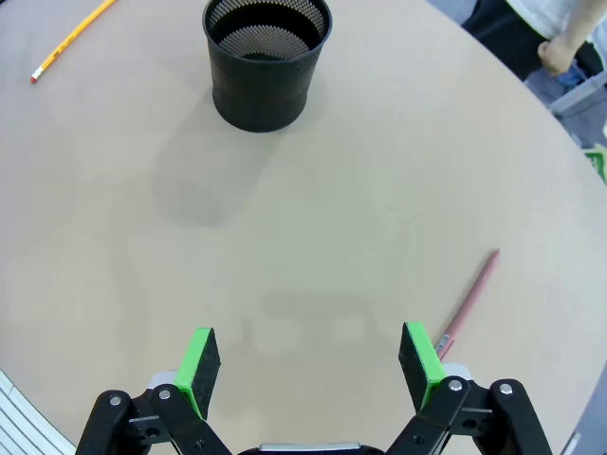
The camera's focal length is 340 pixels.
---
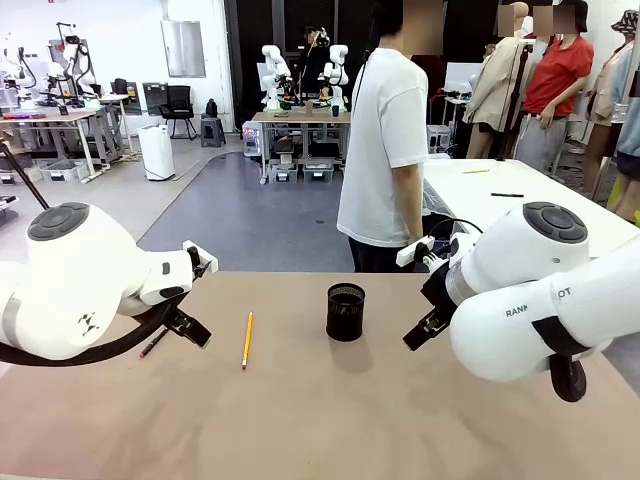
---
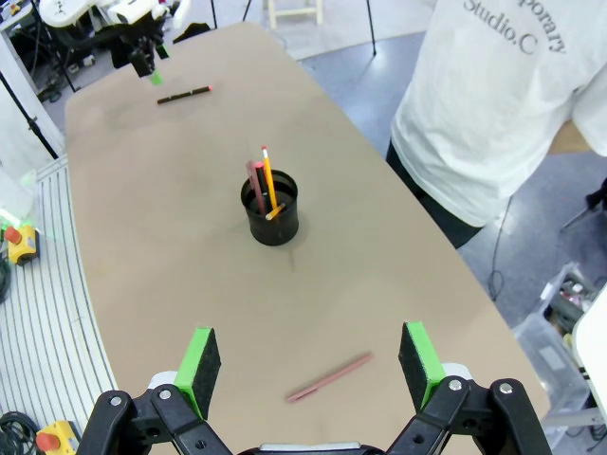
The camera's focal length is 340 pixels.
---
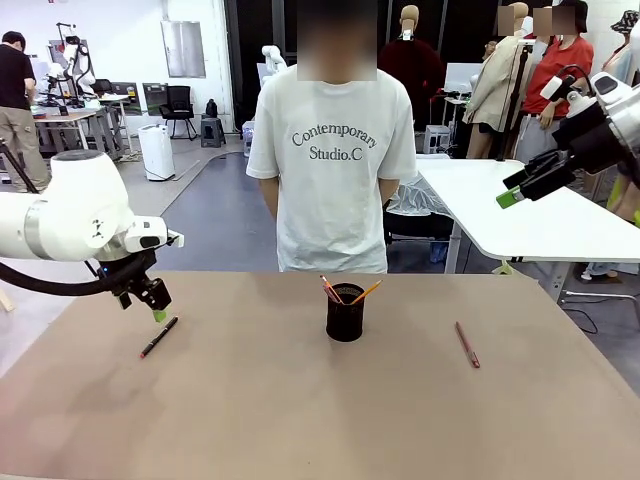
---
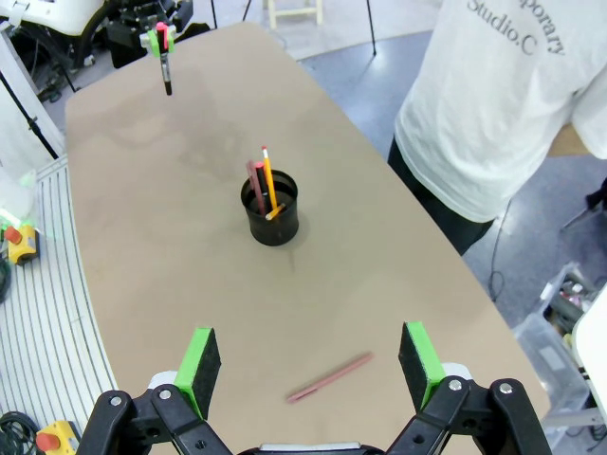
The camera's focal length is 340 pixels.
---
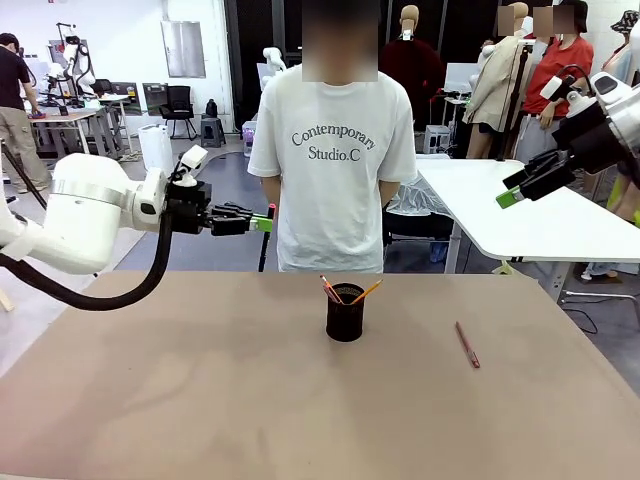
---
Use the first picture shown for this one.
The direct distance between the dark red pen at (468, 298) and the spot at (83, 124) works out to 38.0 cm.
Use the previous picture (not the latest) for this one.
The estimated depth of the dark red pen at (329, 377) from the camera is 46.3 cm.
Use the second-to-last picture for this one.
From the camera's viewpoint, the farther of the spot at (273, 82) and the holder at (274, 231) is the spot at (273, 82).
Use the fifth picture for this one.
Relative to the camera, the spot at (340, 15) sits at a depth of 257.2 cm.
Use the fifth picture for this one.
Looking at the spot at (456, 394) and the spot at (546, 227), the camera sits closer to the spot at (456, 394).
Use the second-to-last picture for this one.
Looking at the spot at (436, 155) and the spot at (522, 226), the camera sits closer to the spot at (436, 155).
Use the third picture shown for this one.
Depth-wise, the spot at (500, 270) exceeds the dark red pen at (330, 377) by 106.9 cm.
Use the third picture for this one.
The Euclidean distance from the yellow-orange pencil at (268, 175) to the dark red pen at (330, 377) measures 30.1 cm.
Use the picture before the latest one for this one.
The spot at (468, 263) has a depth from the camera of 155.1 cm.
